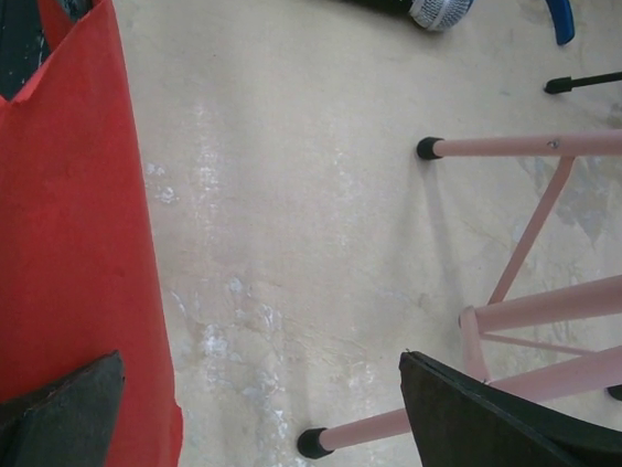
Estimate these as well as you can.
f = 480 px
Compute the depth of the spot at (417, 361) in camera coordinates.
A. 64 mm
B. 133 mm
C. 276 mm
B
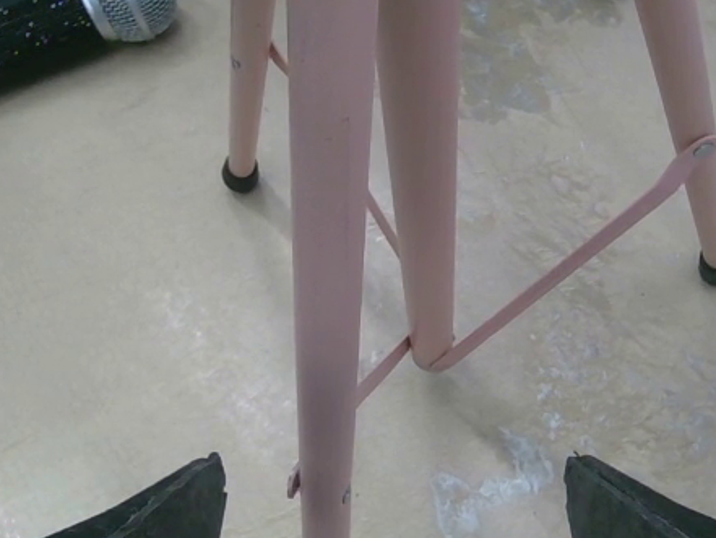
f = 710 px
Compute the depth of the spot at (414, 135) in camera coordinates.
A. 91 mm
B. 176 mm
B
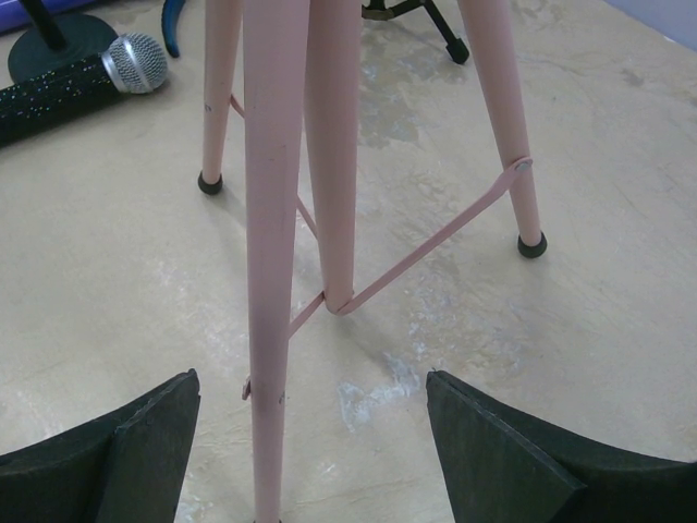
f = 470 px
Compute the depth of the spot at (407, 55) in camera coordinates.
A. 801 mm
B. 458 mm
B
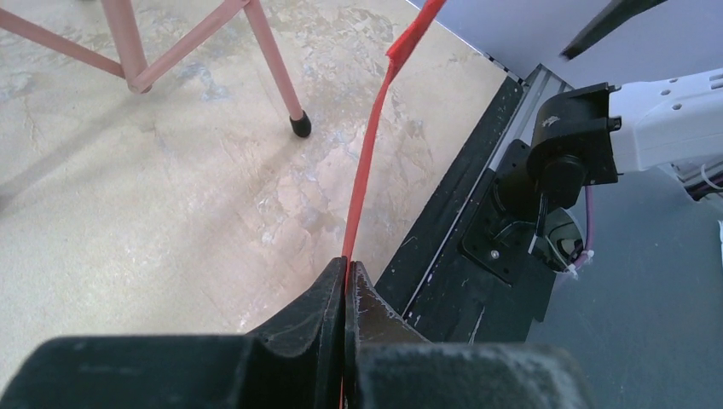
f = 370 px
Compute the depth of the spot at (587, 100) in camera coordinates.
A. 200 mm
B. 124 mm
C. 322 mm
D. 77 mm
C
